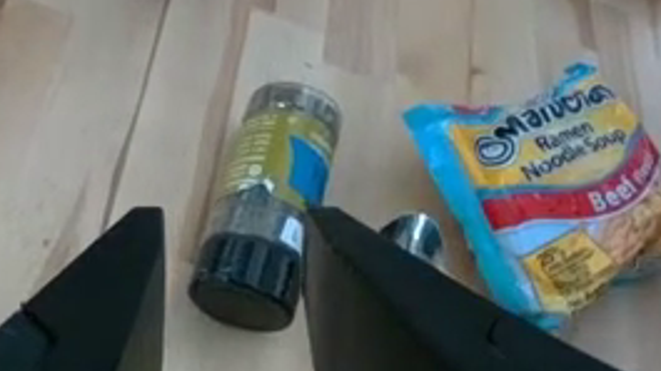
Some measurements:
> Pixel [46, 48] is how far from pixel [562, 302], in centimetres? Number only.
26.4
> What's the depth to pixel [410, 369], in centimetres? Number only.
7.6
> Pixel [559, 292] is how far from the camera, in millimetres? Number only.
394
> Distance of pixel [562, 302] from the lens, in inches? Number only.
15.5
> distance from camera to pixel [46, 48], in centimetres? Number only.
36.8
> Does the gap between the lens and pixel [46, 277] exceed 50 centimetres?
no
